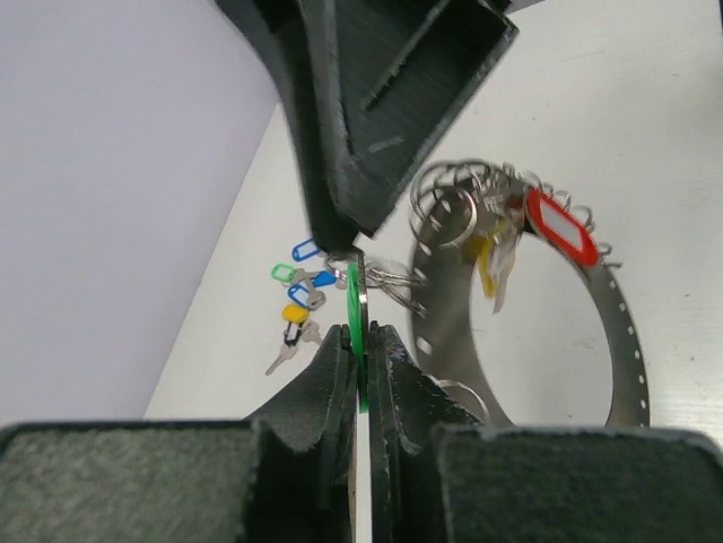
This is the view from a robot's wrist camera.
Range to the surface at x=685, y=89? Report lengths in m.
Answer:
0.473 m
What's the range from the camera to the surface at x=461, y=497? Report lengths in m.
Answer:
0.030 m
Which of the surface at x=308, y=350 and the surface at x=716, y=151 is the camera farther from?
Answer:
the surface at x=308, y=350
